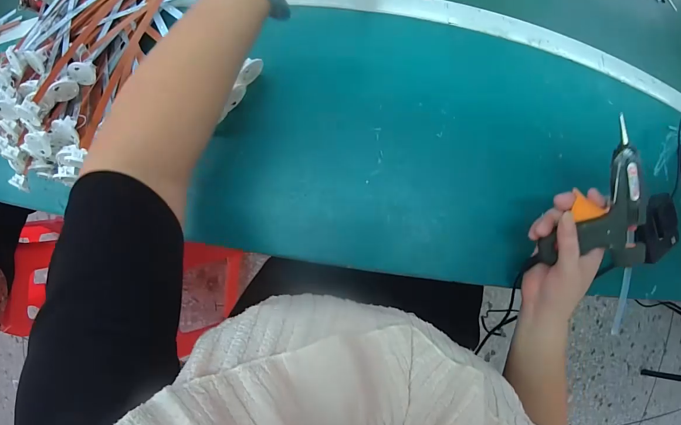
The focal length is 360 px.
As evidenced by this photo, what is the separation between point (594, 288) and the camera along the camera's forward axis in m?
0.293

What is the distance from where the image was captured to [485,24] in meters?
0.380

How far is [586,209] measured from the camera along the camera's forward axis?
0.279 metres

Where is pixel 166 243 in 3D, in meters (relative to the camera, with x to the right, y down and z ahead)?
(-0.128, 0.022, 0.243)

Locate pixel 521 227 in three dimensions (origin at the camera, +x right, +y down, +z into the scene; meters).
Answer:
(0.204, 0.016, 0.371)

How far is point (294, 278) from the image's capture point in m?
0.526

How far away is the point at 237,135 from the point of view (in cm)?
39.6

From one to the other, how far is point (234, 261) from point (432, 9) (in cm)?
80.9

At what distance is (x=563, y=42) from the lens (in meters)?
0.382

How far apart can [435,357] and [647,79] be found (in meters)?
0.518

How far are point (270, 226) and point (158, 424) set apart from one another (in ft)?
0.899

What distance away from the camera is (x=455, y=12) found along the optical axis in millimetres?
384

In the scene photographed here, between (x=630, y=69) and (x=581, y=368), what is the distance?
1074 millimetres

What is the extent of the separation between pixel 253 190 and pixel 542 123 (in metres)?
0.349

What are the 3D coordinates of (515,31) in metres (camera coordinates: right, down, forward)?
(0.227, -0.232, 0.381)

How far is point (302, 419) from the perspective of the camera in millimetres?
177

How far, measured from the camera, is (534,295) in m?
0.319
